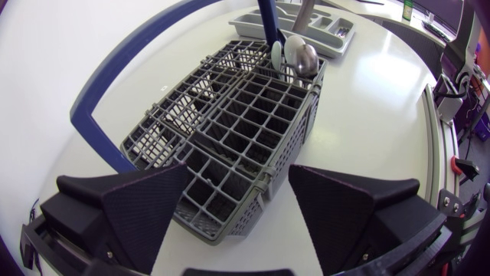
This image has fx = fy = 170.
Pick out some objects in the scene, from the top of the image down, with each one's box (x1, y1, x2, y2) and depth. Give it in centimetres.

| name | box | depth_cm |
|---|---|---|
| gray cutlery tray | [229, 2, 356, 58] | 37.5 |
| metal spoon | [294, 44, 319, 77] | 15.9 |

